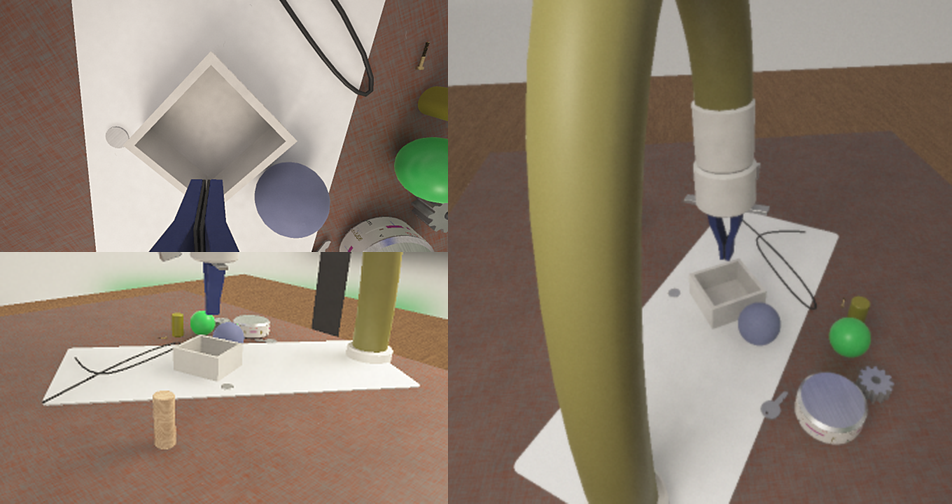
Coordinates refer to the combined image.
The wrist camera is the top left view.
the ball at pixel (292,200) side-to-side offset relative to the gripper	Right: 6cm.
the gear at pixel (432,213) side relative to gripper (left/right)	Right.
end effector to the ball at pixel (292,200) axial	5cm.
vertical error from the tool axis to the gear at pixel (432,213), wrist view	Down: 8cm.
up/down move to align with the ball at pixel (292,200) (tool frame)	Down: 4cm.
remaining gripper advance to the tray at pixel (211,131)	10cm.
remaining gripper advance to the gear at pixel (432,213)	9cm.
